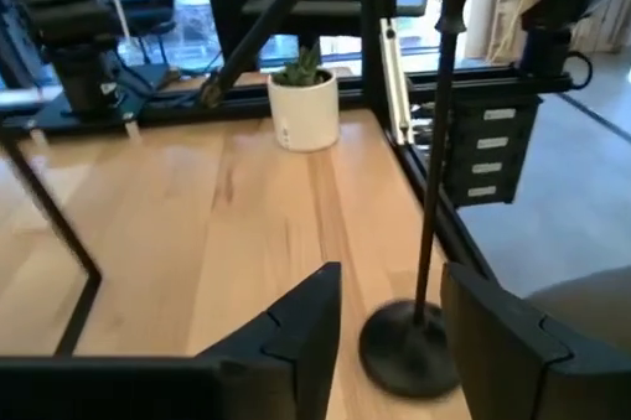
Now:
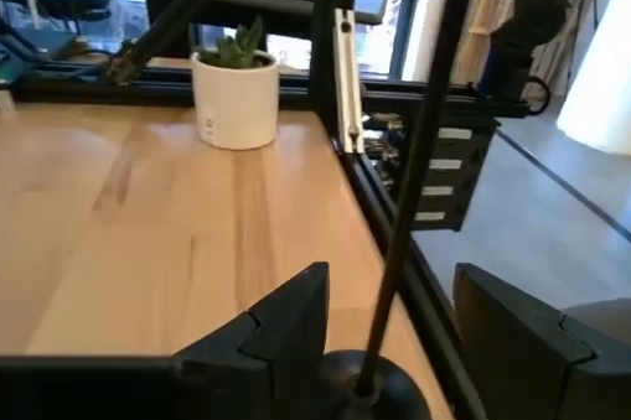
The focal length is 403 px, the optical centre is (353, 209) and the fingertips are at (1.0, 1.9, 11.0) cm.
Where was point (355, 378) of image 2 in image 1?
[411, 314]
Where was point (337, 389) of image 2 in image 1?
[399, 323]
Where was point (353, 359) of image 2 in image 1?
[409, 304]
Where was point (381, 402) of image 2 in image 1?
[429, 329]
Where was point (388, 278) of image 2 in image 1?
[424, 252]
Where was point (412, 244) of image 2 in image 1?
[457, 220]
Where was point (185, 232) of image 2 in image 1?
[279, 222]
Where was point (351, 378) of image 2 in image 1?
[409, 314]
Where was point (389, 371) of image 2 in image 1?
[434, 309]
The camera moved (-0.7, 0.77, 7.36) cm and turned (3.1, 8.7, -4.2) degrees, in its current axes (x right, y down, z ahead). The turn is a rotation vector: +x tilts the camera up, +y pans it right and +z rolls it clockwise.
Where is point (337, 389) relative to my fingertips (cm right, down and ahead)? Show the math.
In image 1: (399, 323)
Lens distortion: small
Without the rotation = (399, 323) rotated by (-3.1, -8.7, 4.2) degrees = (329, 347)
Parallax in y = 347 − 389 = -42 px
Pixels from centre = 347 − 209 = 138 px
Depth = (focal length × move down − pixels from centre × move ahead) ÷ parallax = (403 × 0.77 − 138 × 7.36) ÷ (-42) = (310.31 − 1015.68) ÷ (-42) = -705.37 ÷ (-42) = 16.8 cm
Right of the camera = (x − centre x) × depth ÷ focal length = (337 − 353) × 16.8 ÷ 403 = -0.7 cm
Down from the camera = (y − centre y) × depth ÷ focal length = (389 − 209) × 16.8 ÷ 403 = 7.5 cm
Offset = (right, down, depth) − fingertips = (-0.7, 7.5, 16.8) − (1.0, 1.9, 11.0) = (-1.7, 5.6, 5.8) cm
If I closed now, would that point be between the fingertips? no
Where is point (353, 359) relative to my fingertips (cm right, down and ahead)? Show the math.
In image 1: (409, 304)
Lens distortion: small
Without the rotation = (409, 304) rotated by (-3.1, -8.7, 4.2) degrees = (340, 328)
Parallax in y = 328 − 359 = -31 px
Pixels from centre = 328 − 209 = 119 px
Depth = (focal length × move down − pixels from centre × move ahead) ÷ parallax = (403 × 0.77 − 119 × 7.36) ÷ (-31) = (310.31 − 875.84) ÷ (-31) = -565.53 ÷ (-31) = 18.2 cm
Right of the camera = (x − centre x) × depth ÷ focal length = (353 − 353) × 18.2 ÷ 403 = 0.0 cm
Down from the camera = (y − centre y) × depth ÷ focal length = (359 − 209) × 18.2 ÷ 403 = 6.8 cm
Offset = (right, down, depth) − fingertips = (0.0, 6.8, 18.2) − (1.0, 1.9, 11.0) = (-1.0, 4.9, 7.2) cm
If I closed now, would that point be between the fingertips? no
